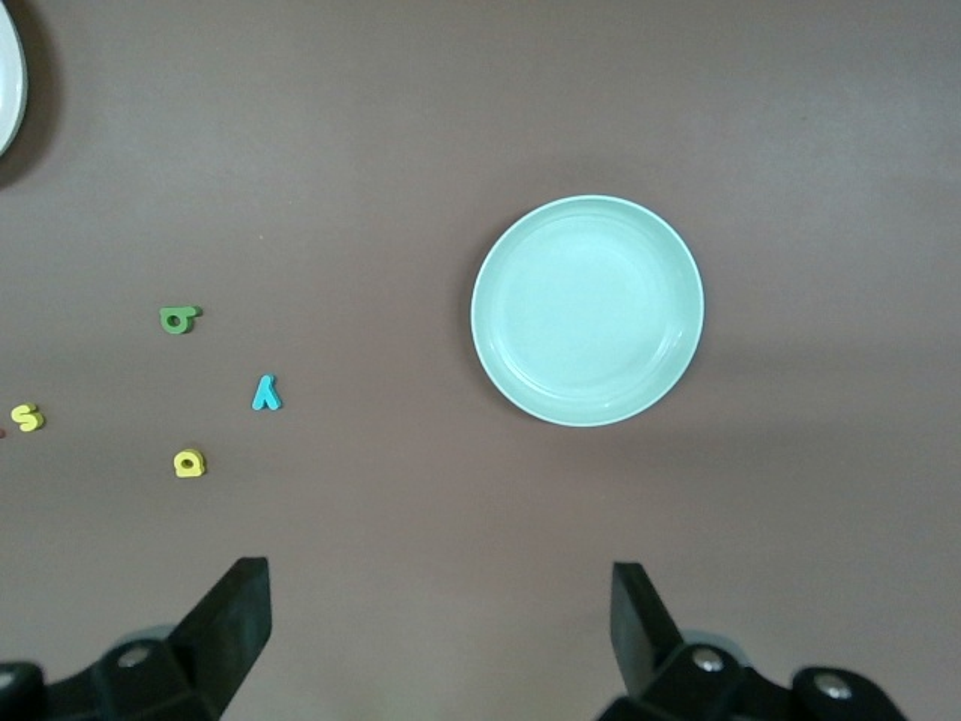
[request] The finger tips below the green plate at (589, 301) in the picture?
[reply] yes
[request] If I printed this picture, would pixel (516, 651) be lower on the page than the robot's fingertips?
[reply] yes
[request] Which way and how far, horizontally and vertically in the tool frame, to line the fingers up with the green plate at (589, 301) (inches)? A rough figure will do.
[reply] 4 inches right / 3 inches up
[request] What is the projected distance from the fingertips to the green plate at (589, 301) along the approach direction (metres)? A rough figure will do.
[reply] approx. 0.36 metres
